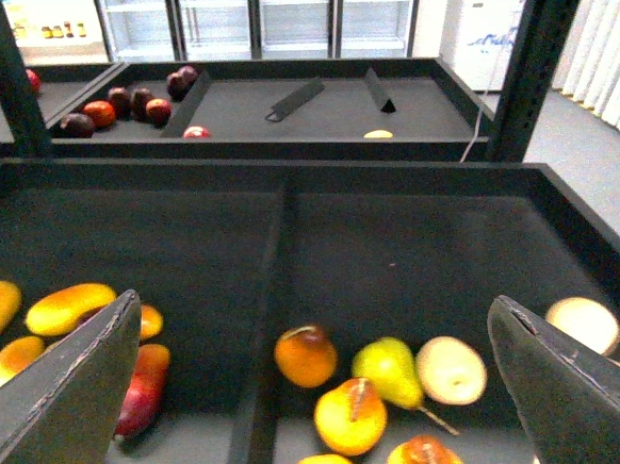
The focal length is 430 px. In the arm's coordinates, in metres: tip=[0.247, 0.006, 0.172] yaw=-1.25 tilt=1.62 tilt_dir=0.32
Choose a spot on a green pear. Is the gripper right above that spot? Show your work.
Green pear: at (392, 371)
Going straight down, the gripper lands: below the picture
Offset right in the picture: about 0.114 m
Offset up in the picture: about 0.282 m
Picture right, in the arm's axes = (cos(yaw), sin(yaw)) = (cos(-1.25), sin(-1.25)) = (0.315, -0.949)
Picture up, in the arm's axes = (-sin(yaw), cos(yaw)) = (0.949, 0.315)
Move = offset right * picture right + offset up * picture up = 0.114 * (0.315, -0.949) + 0.282 * (0.949, 0.315) = (0.304, -0.019) m
Goal = tip + move = (0.247, 0.006) + (0.304, -0.019) = (0.551, -0.013) m
Length of the move = sqrt(0.304^2 + (-0.019)^2) = 0.305 m
Lined up (within 0.02 m)? 0.305 >= 0.02, so no
